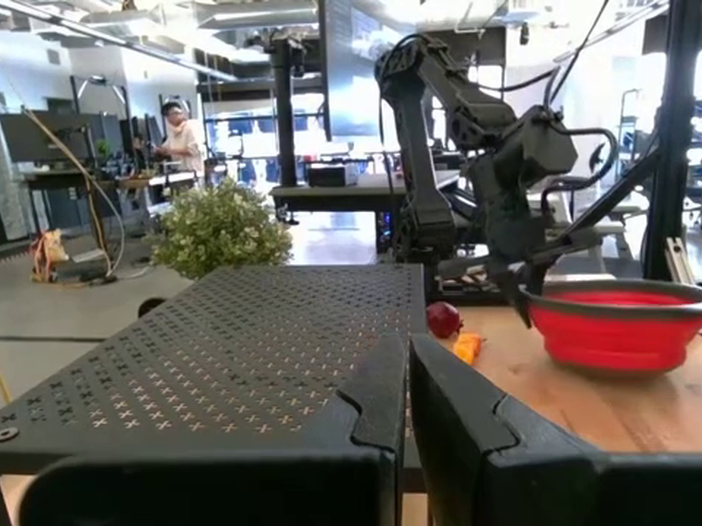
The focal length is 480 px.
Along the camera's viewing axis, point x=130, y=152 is 501.3 centimeters out.
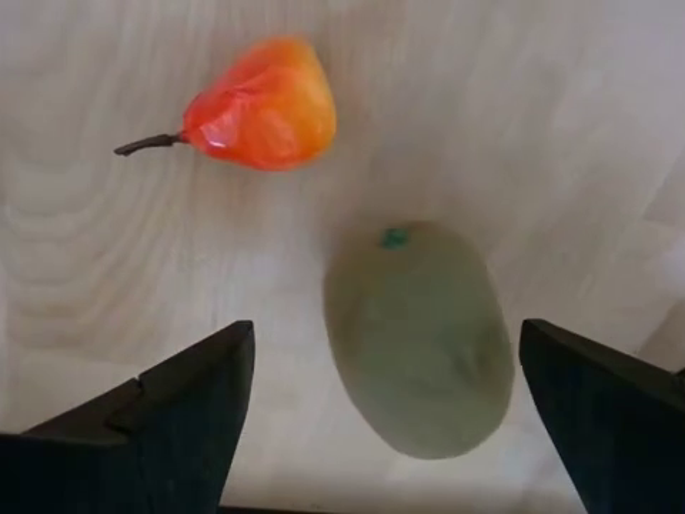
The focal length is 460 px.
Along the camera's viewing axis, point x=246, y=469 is 18.6 centimeters out.
